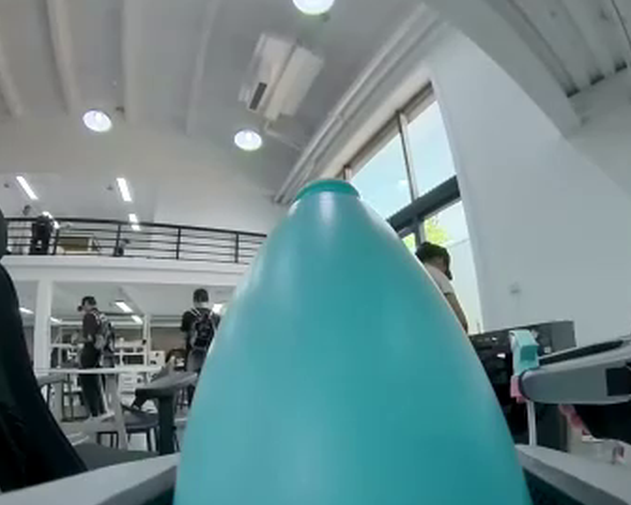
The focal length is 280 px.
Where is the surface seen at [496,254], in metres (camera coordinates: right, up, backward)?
(1.667, 0.042, -2.331)

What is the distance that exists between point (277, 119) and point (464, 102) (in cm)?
345.5

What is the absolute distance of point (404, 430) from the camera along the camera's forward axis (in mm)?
54

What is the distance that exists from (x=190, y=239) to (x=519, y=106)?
5394 mm

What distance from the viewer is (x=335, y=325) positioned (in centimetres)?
7.3

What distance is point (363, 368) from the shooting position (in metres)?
0.064

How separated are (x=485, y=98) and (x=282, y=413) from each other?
3488mm

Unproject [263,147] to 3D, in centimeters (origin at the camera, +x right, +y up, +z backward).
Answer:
(-105.5, 214.0, -580.9)

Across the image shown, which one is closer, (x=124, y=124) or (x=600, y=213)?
(x=600, y=213)

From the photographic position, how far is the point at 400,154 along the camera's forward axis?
4196mm

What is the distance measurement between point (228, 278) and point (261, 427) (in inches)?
221.14

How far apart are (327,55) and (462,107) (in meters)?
2.383

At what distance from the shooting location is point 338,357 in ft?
0.219

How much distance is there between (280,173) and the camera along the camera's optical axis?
644.4 centimetres

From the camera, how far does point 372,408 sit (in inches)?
2.26

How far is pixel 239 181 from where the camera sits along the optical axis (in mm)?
6080

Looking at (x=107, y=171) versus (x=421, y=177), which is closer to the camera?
(x=421, y=177)

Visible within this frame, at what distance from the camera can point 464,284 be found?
2913mm

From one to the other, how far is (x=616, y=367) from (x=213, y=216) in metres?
6.085

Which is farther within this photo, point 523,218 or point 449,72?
point 449,72

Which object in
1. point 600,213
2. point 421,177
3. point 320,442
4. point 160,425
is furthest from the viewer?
point 421,177

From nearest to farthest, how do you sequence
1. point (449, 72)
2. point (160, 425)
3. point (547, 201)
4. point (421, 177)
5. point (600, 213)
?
point (160, 425) → point (600, 213) → point (547, 201) → point (449, 72) → point (421, 177)

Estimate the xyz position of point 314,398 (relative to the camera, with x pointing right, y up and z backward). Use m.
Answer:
(-0.001, -0.034, -0.060)
